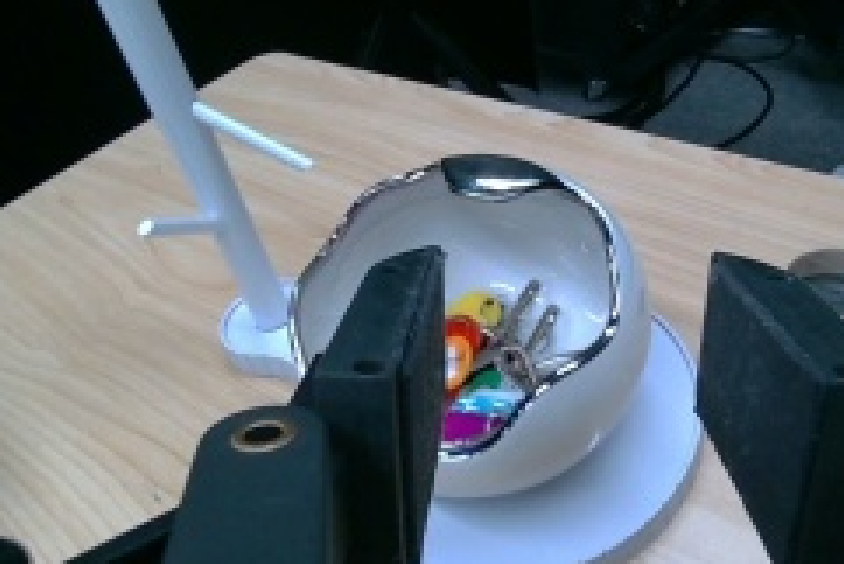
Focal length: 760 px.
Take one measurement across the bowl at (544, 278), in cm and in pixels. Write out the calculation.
Real size: about 13.6 cm
Edge pixels: (371, 190), (602, 439)
Size in pixels = sqrt((602 - 371)^2 + (439 - 190)^2) = 340 px
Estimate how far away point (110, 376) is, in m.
0.408
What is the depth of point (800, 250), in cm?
39.8
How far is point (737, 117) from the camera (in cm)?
170.8
